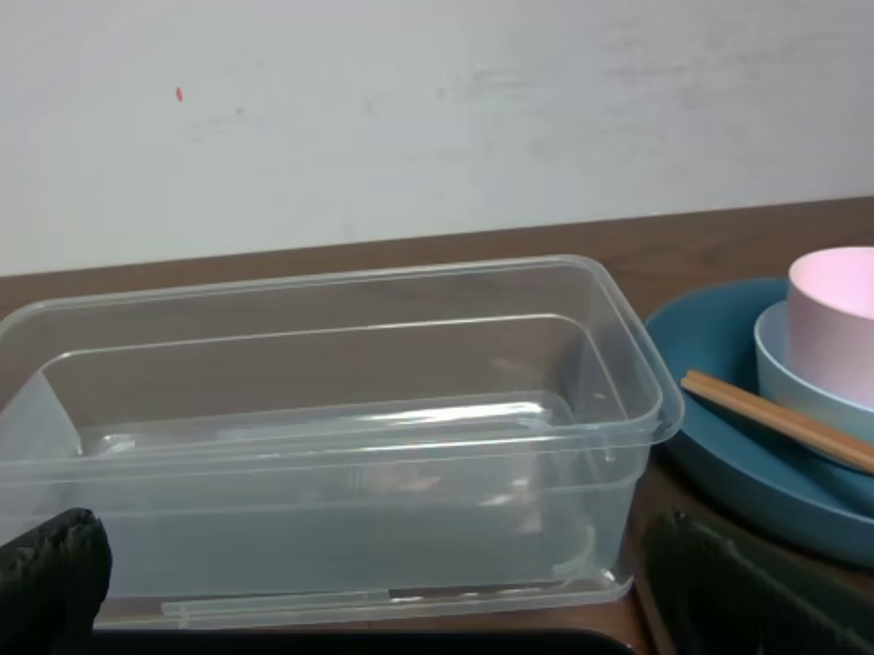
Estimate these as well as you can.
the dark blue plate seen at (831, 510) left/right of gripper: right
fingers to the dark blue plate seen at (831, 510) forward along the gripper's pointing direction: 4.1 in
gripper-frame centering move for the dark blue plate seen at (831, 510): 7.1 in to the right and 3.6 in down
